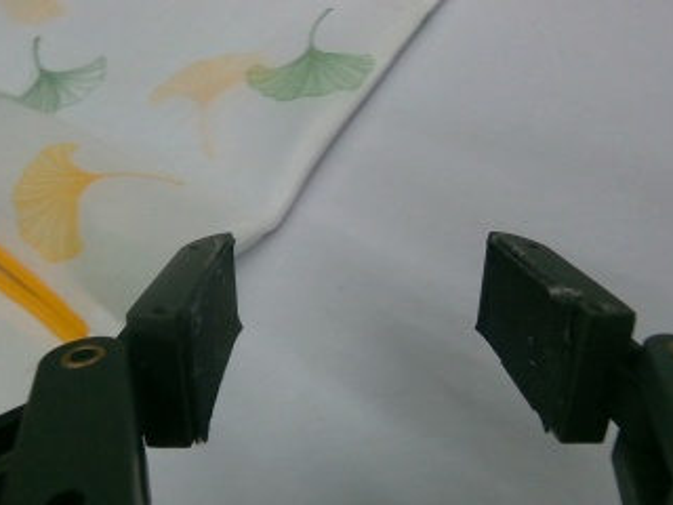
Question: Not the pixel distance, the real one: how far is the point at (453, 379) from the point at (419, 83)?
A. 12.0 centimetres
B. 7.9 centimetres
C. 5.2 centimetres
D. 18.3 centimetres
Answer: A.

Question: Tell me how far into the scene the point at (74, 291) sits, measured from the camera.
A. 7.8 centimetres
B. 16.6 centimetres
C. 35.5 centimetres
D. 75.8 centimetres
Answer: B.

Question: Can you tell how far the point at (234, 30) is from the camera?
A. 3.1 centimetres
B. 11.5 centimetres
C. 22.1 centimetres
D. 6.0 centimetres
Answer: C.

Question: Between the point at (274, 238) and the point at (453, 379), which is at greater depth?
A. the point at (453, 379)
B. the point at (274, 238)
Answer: B.

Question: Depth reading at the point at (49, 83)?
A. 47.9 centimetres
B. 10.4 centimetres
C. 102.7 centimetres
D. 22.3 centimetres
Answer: D.

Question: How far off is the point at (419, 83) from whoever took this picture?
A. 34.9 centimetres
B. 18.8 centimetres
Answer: B.

